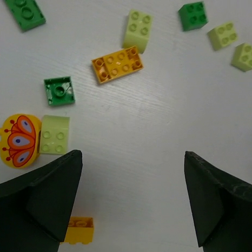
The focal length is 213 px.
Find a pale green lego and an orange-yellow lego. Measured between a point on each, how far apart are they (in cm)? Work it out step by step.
Pale green lego: pixel (54, 134), depth ≈ 26.2 cm
Orange-yellow lego: pixel (79, 230), depth ≈ 26.4 cm
Difference in the image plane ≈ 12.3 cm
Depth difference = 26.4 - 26.2 = 0.2 cm
Straight-line distance = √(difference in the image plane² + depth difference²) = √(12.3² + 0.2²) = 12.3 cm
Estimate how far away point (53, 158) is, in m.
0.281
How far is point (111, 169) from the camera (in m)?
0.302
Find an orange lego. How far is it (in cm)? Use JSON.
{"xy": [117, 64], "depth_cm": 27.9}
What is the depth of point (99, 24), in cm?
28.8
